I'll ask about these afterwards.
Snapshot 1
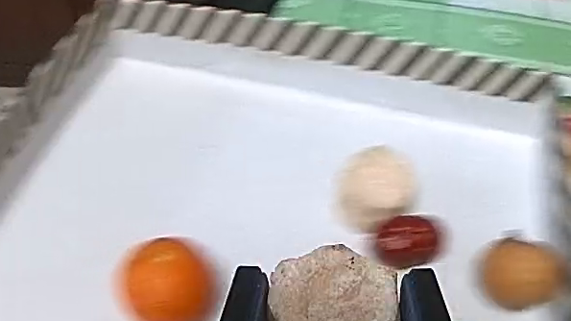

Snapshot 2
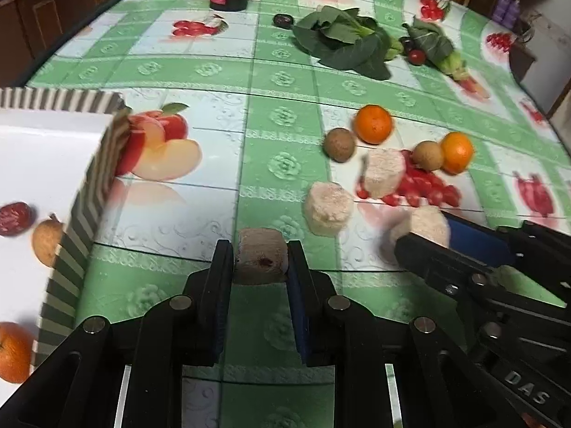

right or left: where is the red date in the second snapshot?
left
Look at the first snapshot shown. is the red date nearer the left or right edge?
right
